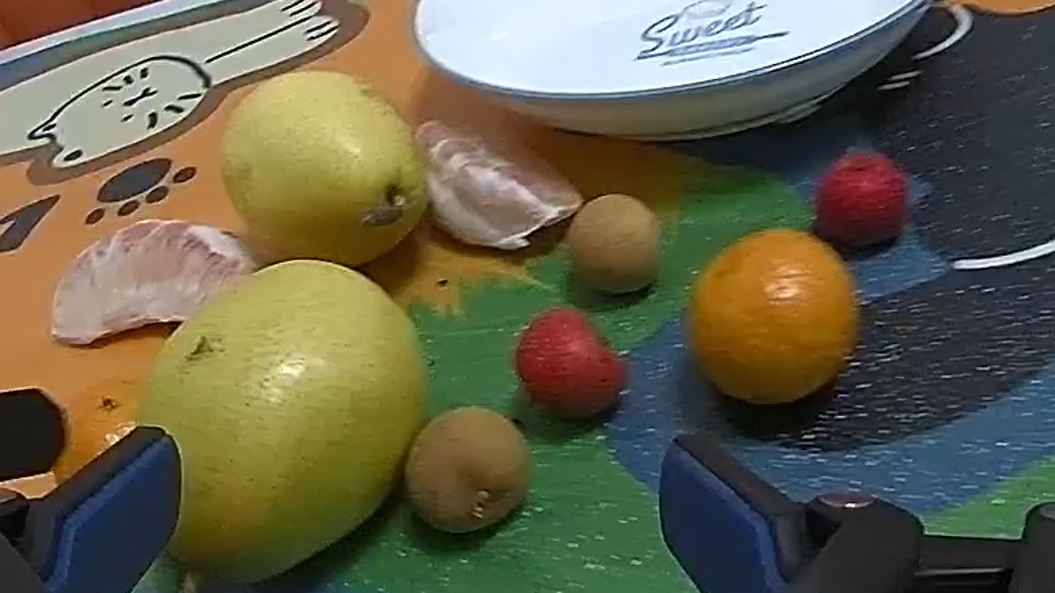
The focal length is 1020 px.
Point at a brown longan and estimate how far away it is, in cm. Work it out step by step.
Location: (467, 468)
Edges: (467, 407), (467, 535)
Size in pixels = 535 - 407 = 128 px
Physical size ≈ 2.9 cm
Distance from the camera = focal length · physical size / size in pixels = 1020 · 2.9 / 128 = 23.1 cm
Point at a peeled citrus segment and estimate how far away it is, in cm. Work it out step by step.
Location: (496, 188)
Edges: (469, 245), (506, 147)
Size in pixels = √((506 - 469)² + (245 - 147)²) = 105 px
Physical size ≈ 3.2 cm
Distance from the camera = focal length · physical size / size in pixels = 1020 · 3.2 / 105 = 31.1 cm
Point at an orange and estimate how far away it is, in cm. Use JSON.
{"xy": [773, 314], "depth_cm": 20.3}
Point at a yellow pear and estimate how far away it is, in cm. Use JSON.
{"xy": [321, 165], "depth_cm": 28.8}
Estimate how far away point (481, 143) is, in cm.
31.8
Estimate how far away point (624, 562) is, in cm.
20.2
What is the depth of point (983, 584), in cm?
8.3
